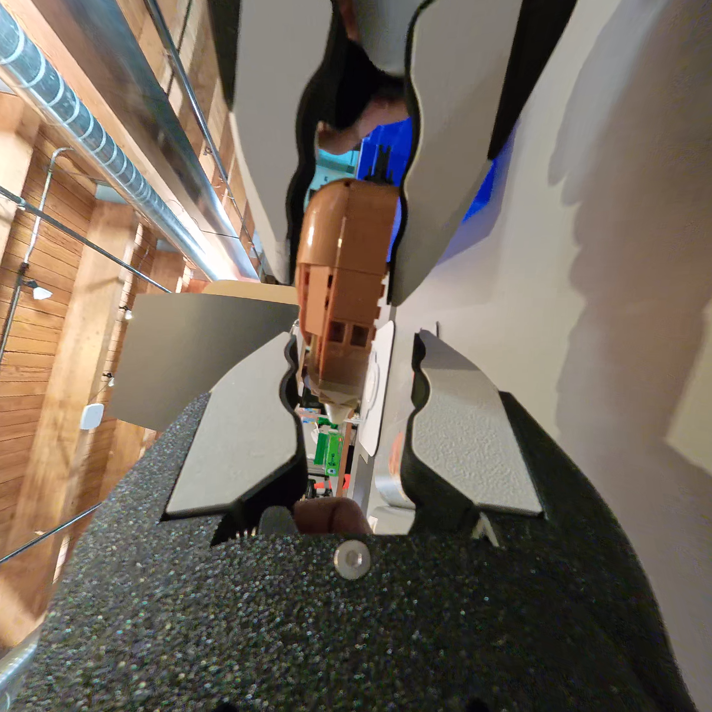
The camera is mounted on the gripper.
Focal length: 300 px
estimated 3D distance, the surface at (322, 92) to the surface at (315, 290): 63 millimetres
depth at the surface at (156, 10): 2837 millimetres
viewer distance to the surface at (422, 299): 377 millimetres
